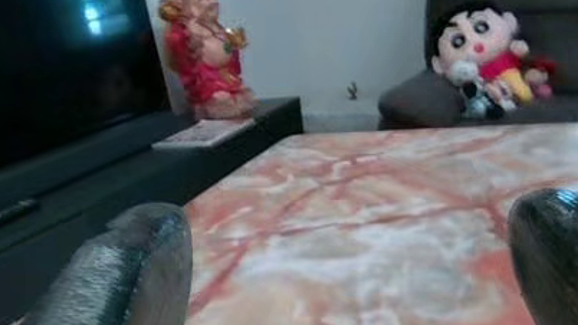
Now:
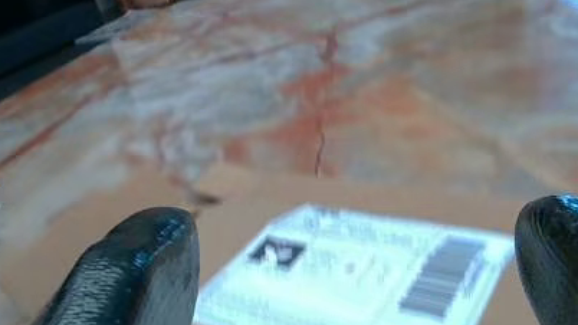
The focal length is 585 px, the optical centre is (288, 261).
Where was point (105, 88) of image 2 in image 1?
[260, 234]
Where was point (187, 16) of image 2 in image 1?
[310, 155]
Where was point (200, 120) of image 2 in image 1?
[394, 296]
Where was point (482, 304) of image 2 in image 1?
out of view
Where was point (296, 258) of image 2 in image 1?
out of view
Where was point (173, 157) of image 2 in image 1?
out of view
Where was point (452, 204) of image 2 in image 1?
out of view
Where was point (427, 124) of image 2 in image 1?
out of view
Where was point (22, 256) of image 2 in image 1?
out of view
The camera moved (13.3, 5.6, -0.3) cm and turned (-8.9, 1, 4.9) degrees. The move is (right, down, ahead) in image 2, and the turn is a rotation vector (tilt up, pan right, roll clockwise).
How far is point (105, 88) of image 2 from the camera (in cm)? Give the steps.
Match in image 1: (260, 234)
Lens distortion: small
Without the rotation = (260, 234) rotated by (8.9, -1, -4.9) degrees = (243, 145)
Parallax in x = 243 - 105 = 138 px
Pixels from centre = 243 - 288 = -45 px
Depth = (focal length · move right - pixels from centre · move ahead) / parallax = (585 · 13.3 - (-45) · (-0.3)) / 138 = (7780.5 - 13.5) / 138 = 7767 / 138 = 56.3 cm
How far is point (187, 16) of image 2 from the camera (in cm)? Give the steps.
Match in image 1: (310, 155)
Lens distortion: small
Without the rotation = (310, 155) rotated by (8.9, -1, -4.9) degrees = (287, 57)
Parallax in x = 287 - 187 = 100 px
Pixels from centre = 287 - 288 = -1 px
Depth = (focal length · move right - pixels from centre · move ahead) / parallax = (585 · 13.3 - (-1) · (-0.3)) / 100 = (7780.5 - 0.3) / 100 = 7780.2 / 100 = 77.8 cm
